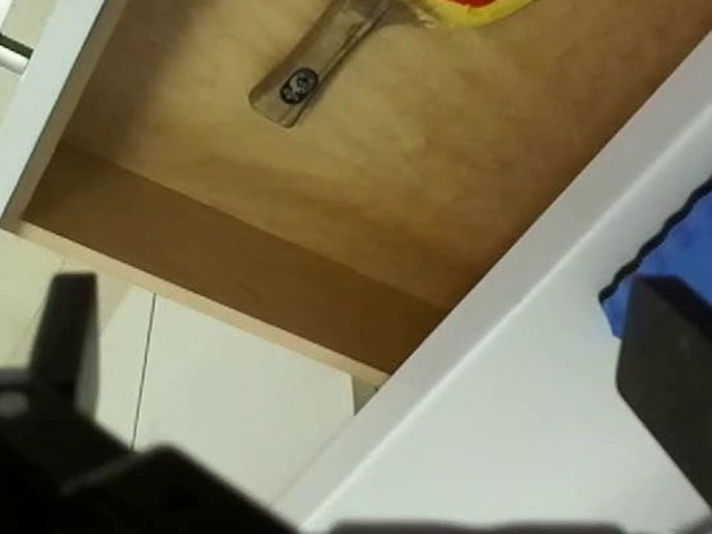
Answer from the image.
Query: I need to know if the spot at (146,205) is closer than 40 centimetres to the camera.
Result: No
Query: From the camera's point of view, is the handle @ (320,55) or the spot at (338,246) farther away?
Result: The spot at (338,246)
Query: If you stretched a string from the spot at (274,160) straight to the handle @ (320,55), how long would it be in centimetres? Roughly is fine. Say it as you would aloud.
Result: Eight centimetres
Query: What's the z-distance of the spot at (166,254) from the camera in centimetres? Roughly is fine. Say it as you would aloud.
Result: Fifty-five centimetres
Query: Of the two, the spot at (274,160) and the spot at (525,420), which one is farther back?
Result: The spot at (274,160)
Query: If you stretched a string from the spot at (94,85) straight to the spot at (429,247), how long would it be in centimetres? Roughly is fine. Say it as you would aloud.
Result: Twenty-five centimetres
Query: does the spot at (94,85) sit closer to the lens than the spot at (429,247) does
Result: Yes
